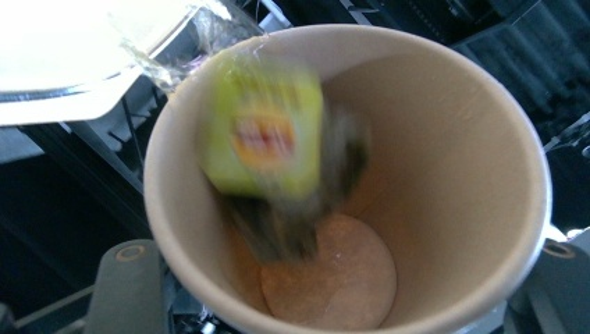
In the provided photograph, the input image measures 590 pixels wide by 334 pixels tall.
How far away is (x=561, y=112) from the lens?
2.328 metres

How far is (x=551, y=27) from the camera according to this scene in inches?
84.25

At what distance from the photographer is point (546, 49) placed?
2.201m

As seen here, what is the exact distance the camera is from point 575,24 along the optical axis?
213.2 centimetres

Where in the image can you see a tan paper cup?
(445, 160)

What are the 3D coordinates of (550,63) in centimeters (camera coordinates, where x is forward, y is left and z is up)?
(223.7, -190.6, 77.1)

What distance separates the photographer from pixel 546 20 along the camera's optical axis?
2.121 metres

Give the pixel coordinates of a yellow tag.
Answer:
[269, 139]

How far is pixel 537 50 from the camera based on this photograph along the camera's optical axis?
2.205m

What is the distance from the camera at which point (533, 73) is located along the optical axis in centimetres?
226.9

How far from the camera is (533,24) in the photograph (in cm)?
213.2
